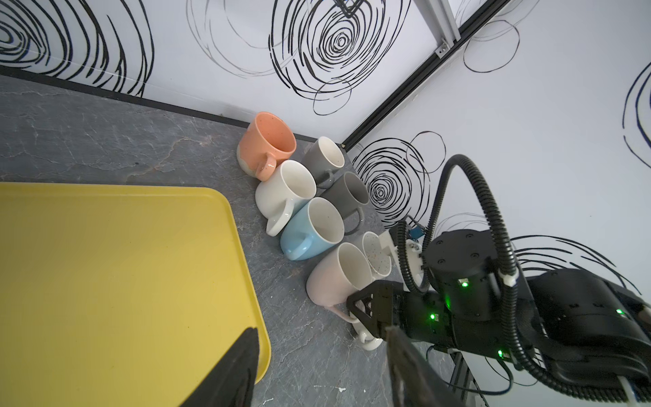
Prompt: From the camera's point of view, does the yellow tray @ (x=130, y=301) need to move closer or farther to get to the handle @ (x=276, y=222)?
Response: Farther.

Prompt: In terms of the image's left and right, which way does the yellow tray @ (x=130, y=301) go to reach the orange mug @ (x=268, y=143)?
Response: Right.

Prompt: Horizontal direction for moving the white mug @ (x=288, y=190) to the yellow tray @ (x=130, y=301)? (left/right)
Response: Left.

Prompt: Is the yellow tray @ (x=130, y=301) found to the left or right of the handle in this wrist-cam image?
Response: Left.

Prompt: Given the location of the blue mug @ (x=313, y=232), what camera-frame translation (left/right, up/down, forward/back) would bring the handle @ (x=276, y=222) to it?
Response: Right: 62mm, down: 12mm, back: 30mm.

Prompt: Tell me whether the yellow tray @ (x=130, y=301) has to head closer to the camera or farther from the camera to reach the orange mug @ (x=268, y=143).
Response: Farther.

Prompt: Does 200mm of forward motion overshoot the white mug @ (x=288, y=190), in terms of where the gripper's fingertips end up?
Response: No.

